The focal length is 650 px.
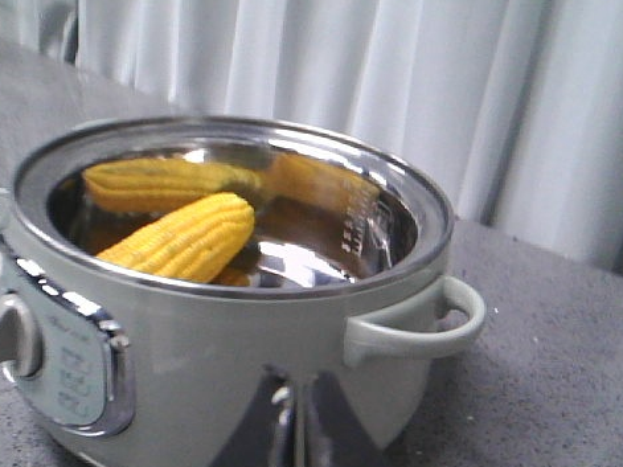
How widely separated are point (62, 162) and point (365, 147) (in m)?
0.190

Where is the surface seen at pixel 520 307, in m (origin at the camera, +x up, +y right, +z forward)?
(-0.063, 0.176, 0.550)

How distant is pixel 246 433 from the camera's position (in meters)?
0.089

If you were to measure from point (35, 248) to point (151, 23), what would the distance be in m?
0.704

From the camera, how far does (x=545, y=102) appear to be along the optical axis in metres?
0.613

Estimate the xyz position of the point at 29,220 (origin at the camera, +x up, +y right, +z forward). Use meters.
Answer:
(0.006, -0.125, 0.287)

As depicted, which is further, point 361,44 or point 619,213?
point 361,44

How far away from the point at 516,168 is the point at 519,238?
0.072 meters

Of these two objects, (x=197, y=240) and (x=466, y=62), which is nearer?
(x=197, y=240)

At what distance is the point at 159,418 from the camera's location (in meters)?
0.278

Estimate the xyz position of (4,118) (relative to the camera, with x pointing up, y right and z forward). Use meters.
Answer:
(0.139, -0.372, 0.786)

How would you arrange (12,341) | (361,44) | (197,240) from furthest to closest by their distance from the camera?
1. (361,44)
2. (197,240)
3. (12,341)

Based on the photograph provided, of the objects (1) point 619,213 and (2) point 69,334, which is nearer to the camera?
(2) point 69,334

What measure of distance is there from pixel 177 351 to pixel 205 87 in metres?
0.699

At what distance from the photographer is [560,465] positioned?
15.28 inches

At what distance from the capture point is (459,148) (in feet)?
2.207

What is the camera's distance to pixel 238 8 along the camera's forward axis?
84.5cm

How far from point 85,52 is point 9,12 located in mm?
214

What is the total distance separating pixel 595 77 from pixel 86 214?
445mm

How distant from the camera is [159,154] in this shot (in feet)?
1.405

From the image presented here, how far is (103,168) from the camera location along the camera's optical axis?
0.396 metres

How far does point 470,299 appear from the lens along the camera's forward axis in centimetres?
30.1

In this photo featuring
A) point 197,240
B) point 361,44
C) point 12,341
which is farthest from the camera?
point 361,44
